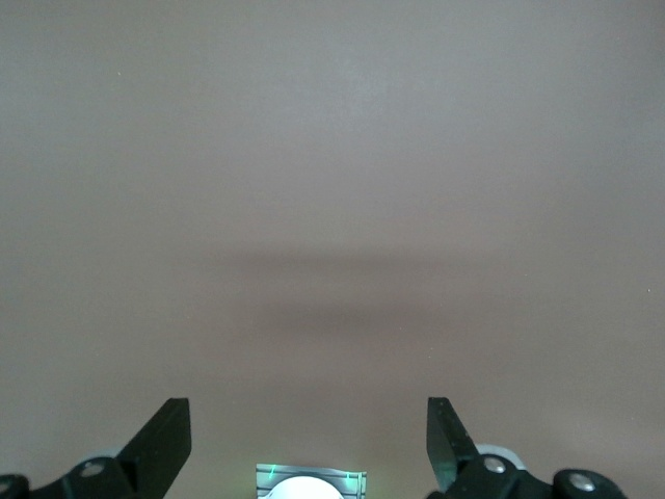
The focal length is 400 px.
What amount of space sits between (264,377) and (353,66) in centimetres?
49.3

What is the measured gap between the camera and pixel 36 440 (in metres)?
0.707

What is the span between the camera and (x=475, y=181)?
1.876 ft

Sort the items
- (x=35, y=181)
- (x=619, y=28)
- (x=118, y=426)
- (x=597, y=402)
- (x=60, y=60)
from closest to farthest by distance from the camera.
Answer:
(x=619, y=28)
(x=60, y=60)
(x=35, y=181)
(x=597, y=402)
(x=118, y=426)

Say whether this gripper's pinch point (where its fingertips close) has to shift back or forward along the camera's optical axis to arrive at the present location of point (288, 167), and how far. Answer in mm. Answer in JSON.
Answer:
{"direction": "forward", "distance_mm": 414}

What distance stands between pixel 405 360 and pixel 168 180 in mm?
455

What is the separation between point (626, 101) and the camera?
0.538 m

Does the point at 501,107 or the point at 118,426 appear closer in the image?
the point at 501,107

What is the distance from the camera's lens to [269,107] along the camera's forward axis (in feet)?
1.839

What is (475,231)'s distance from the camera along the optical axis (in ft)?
1.931

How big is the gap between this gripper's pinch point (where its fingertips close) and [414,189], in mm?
459

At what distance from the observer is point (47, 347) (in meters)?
0.663

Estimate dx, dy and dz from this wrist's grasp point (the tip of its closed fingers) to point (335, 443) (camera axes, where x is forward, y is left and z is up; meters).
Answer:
(0.518, -0.009, -0.260)

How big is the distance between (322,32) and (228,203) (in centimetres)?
26.9

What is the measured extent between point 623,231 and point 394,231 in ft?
1.090

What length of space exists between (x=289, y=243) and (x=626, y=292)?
51.1cm

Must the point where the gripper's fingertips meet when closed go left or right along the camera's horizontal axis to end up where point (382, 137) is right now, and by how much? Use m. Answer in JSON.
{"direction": "right", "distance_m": 0.076}

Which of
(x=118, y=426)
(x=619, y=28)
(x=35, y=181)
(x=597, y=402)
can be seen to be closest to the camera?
(x=619, y=28)

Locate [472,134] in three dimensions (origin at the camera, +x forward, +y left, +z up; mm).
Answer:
(557, -190, 166)

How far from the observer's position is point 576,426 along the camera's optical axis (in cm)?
65.4

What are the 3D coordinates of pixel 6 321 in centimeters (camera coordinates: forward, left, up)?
(65.4, 53.9, -11.1)

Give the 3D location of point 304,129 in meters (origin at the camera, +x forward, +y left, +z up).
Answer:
(0.565, 0.043, 0.175)

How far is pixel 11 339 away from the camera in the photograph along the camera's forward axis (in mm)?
661

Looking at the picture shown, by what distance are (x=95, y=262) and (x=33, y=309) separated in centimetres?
13.8

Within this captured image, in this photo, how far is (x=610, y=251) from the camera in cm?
58.6

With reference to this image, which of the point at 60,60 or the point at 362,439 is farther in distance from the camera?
the point at 362,439
